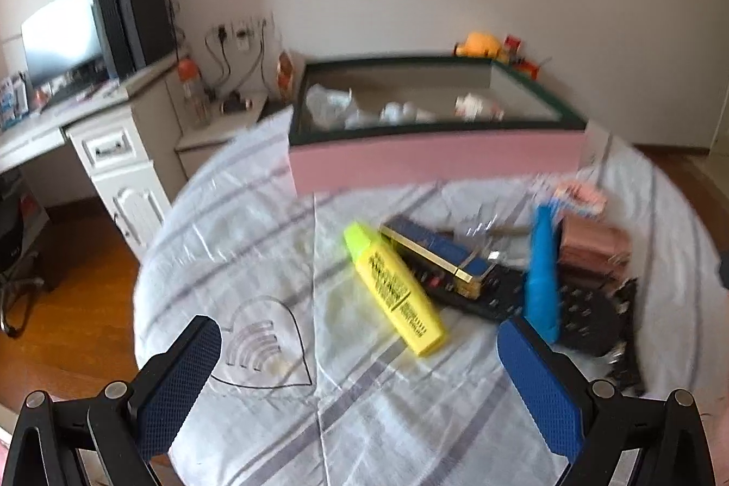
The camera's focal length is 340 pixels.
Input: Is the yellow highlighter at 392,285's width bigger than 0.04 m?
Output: no
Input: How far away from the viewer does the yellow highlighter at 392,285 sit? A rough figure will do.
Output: Roughly 0.19 m from the viewpoint.
